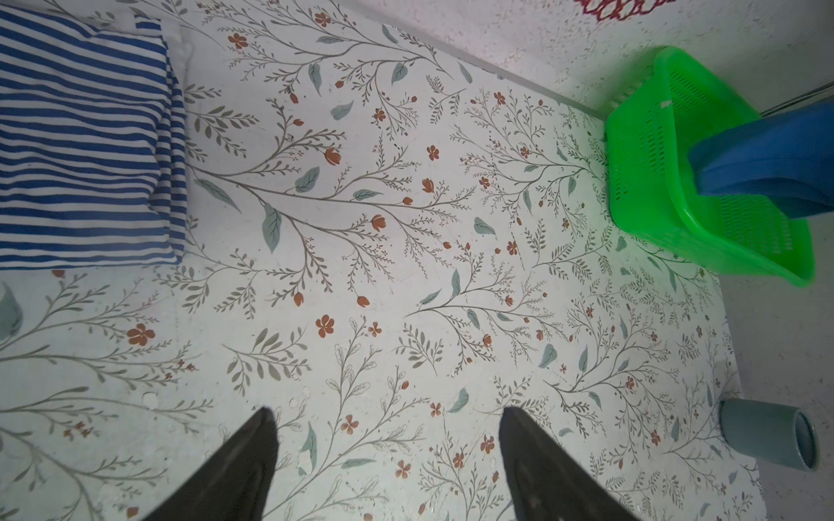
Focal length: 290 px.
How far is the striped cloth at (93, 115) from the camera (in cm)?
20.0
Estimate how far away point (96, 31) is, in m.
0.21
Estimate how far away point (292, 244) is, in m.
0.26
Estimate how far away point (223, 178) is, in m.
0.24
